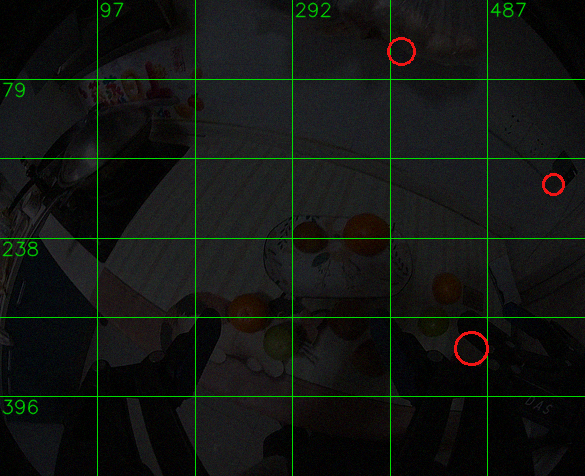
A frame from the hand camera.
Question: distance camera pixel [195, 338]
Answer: Around 8.5 centimetres.

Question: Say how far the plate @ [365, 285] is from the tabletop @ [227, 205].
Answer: Around 32.8 centimetres.

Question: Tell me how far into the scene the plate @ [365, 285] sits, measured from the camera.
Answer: Around 38.4 centimetres.

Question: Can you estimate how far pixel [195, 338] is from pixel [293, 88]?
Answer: Around 50.1 centimetres.

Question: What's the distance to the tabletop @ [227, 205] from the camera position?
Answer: Around 46.7 centimetres.

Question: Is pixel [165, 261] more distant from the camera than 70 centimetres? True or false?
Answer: False.

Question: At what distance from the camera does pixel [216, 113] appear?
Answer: Around 51.7 centimetres.

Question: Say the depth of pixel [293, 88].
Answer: Around 40.1 centimetres.

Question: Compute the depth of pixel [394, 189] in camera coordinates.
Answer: Around 51.0 centimetres.

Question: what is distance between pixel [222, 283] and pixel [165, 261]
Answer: Around 13.7 centimetres.

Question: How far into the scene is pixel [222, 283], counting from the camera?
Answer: Around 38.8 centimetres.

